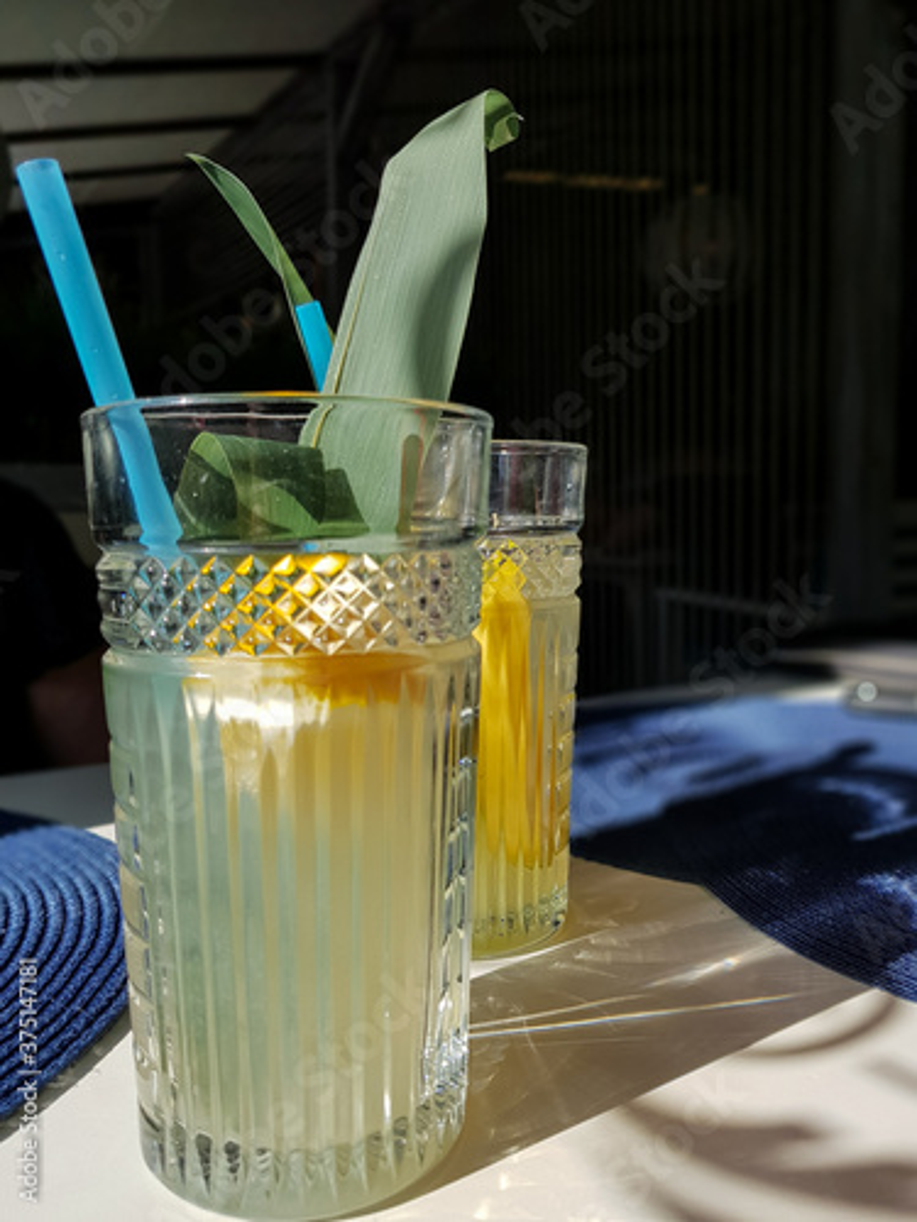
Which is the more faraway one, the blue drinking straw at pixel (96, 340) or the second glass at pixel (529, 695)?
Probably the second glass.
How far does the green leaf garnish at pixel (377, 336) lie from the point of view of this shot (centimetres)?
Looks like 34.9 centimetres.
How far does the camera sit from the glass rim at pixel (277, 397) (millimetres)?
Approximately 325 millimetres.
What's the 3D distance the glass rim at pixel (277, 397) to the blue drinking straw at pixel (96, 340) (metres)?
0.049 metres
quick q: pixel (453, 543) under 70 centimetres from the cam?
yes
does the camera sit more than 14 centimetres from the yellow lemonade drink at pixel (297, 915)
yes
